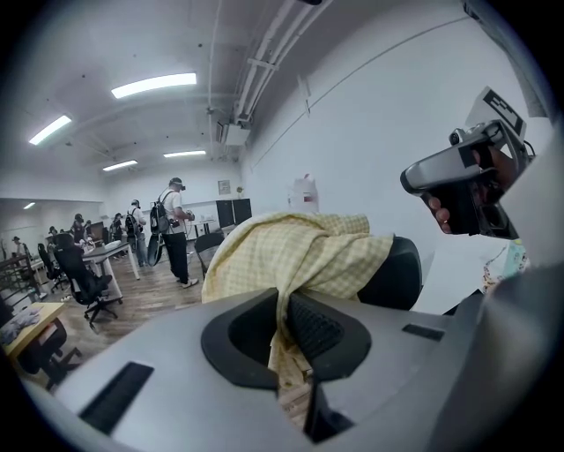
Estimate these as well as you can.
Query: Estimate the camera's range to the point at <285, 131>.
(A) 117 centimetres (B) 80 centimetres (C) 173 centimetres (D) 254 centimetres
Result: C
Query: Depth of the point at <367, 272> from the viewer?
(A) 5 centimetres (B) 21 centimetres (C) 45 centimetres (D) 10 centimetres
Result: D
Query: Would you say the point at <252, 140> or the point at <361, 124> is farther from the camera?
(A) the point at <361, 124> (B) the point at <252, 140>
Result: B
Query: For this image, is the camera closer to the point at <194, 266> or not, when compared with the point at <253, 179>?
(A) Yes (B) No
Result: A
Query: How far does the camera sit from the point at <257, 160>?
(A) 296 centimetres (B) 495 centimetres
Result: A
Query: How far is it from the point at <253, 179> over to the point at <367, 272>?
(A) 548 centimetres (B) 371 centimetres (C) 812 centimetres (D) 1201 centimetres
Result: B
